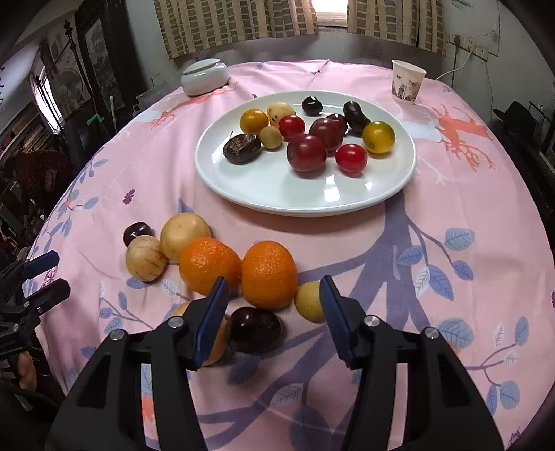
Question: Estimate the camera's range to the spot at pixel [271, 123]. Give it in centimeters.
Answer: 26.0cm

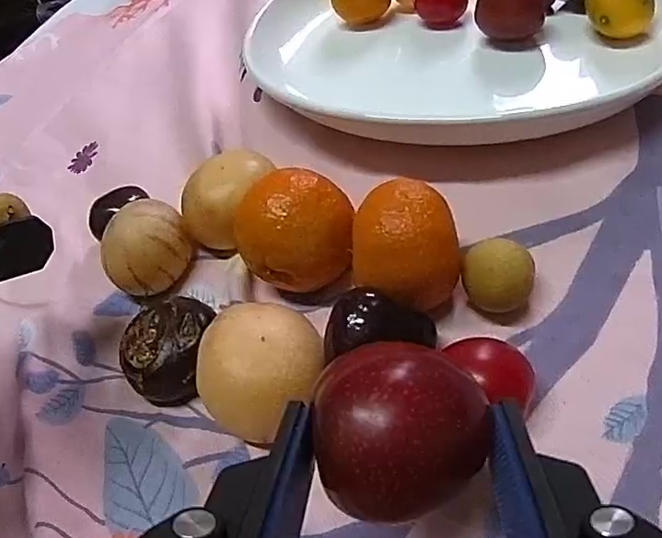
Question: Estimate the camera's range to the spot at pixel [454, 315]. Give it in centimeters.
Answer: 19.5cm

